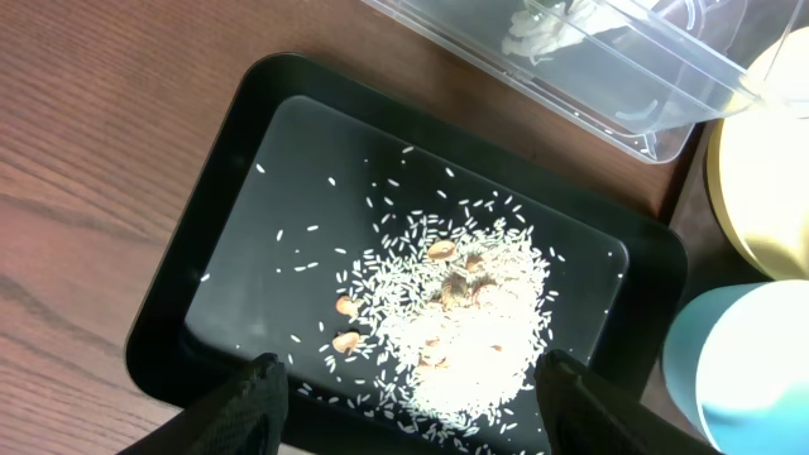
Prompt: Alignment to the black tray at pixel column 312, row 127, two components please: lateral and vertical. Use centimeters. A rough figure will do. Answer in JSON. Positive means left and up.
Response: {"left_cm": 6, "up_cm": 2}

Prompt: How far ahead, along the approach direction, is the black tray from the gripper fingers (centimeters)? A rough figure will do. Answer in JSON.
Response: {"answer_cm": 17}

